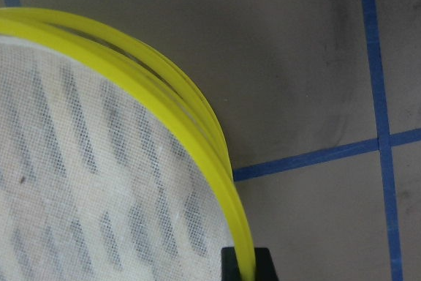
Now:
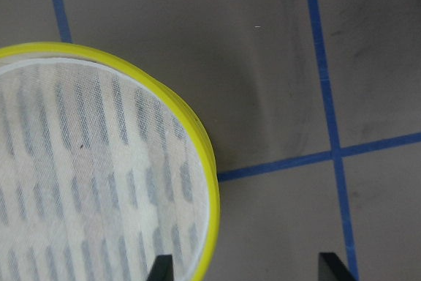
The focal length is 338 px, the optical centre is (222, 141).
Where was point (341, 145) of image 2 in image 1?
[391, 131]
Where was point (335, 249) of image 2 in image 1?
[377, 262]
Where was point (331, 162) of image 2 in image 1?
[377, 153]
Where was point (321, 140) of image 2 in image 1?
[366, 125]
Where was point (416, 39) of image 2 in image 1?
out of view
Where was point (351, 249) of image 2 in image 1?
[395, 260]
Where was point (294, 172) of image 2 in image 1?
[328, 167]
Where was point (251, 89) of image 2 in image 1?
[274, 56]
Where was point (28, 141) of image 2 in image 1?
out of view
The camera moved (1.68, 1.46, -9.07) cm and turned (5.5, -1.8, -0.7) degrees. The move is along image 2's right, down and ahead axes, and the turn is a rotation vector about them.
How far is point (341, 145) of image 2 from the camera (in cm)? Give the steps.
In image 1: (391, 131)
Lens distortion: small
With the camera's turn undone = (391, 131) rotated by (-5.5, 1.8, 0.7) degrees = (405, 166)
Disparity in x = 405 - 341 = 64 px
Pixels from centre = 405 - 222 = 183 px
Depth = (focal length * move right - pixels from centre * move ahead) / disparity = (338 * 1.68 - 183 * (-9.07)) / 64 = (567.84 - (-1659.81)) / 64 = 2227.65 / 64 = 34.8 cm
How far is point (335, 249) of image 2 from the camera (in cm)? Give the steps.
In image 1: (377, 262)
Lens distortion: small
With the camera's turn undone = (377, 262) rotated by (-5.5, 1.8, 0.7) degrees = (395, 304)
Disparity in x = 395 - 335 = 60 px
Pixels from centre = 395 - 222 = 173 px
Depth = (focal length * move right - pixels from centre * move ahead) / disparity = (338 * 1.68 - 173 * (-9.07)) / 60 = (567.84 - (-1569.11)) / 60 = 2136.95 / 60 = 35.6 cm
